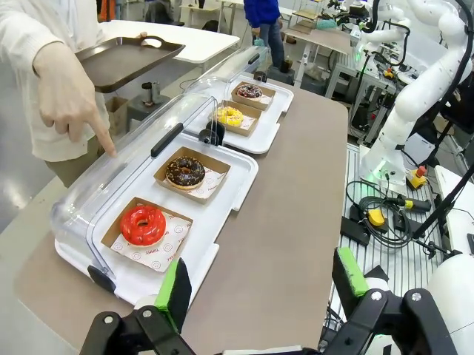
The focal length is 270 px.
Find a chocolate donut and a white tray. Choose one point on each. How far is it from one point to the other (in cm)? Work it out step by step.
Chocolate donut: pixel (185, 171), depth ≈ 62.0 cm
White tray: pixel (137, 281), depth ≈ 44.6 cm
Offset in the image plane ≈ 21.5 cm
Depth offset = 62.0 - 44.6 = 17.4 cm
Total distance = sqrt(offset in the image plane^2 + depth offset^2) = sqrt(21.5^2 + 17.4^2) = 27.7 cm
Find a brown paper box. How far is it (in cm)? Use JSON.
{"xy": [211, 163], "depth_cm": 66.8}
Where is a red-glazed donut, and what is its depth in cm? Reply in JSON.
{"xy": [144, 223], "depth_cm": 50.9}
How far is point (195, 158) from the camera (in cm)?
67.4
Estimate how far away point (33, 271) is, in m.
0.409
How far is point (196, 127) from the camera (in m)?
0.766
